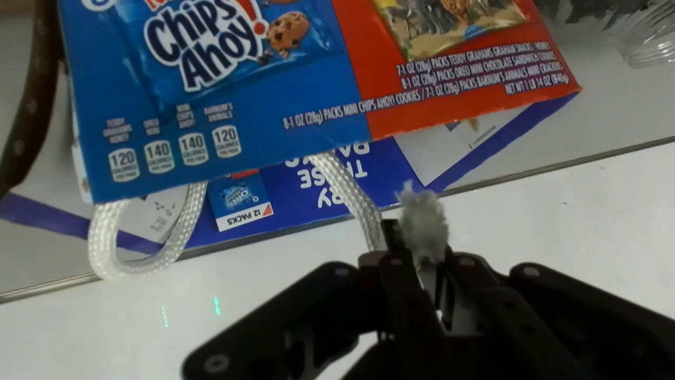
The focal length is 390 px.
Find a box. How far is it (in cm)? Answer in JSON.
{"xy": [198, 112], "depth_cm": 16.7}
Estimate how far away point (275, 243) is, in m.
0.34
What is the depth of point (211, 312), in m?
0.31
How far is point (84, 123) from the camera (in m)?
0.16
